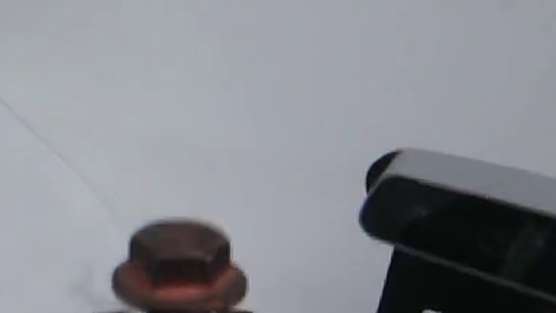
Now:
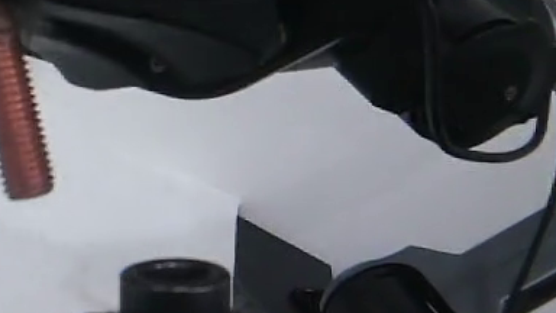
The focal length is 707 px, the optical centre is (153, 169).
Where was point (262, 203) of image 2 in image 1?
out of view
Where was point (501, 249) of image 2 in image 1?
out of view
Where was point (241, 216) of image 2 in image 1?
out of view
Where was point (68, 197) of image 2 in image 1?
out of view
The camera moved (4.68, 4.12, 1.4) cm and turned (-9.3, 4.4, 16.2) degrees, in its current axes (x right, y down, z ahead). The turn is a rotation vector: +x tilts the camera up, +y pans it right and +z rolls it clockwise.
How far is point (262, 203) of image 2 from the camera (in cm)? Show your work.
In image 1: out of view, so can't triangulate
Depth by eye ≈ 78.9 cm
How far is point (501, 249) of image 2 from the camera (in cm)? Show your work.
In image 1: out of view, so can't triangulate
Depth by eye ≈ 43.4 cm
